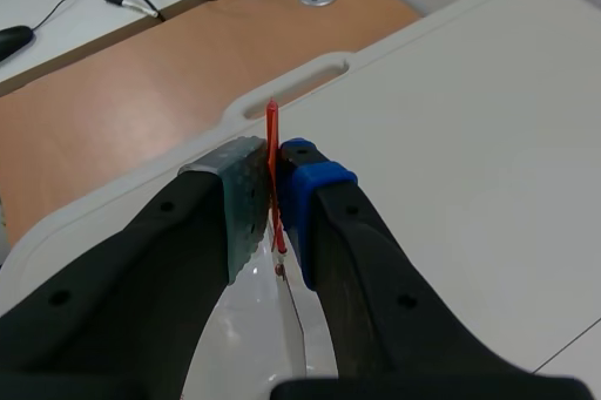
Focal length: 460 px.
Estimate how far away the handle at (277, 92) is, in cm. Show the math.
Real size: about 13.6 cm
Opposite edges: (220, 123), (349, 54)
Apparent size = sqrt((349 - 220)^2 + (123 - 54)^2) = 146 px
Depth = focal length * real size / apparent size = 460 * 13.6 / 146 = 42.8 cm
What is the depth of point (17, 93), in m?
0.766
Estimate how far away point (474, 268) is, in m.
0.306
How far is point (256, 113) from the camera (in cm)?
41.0
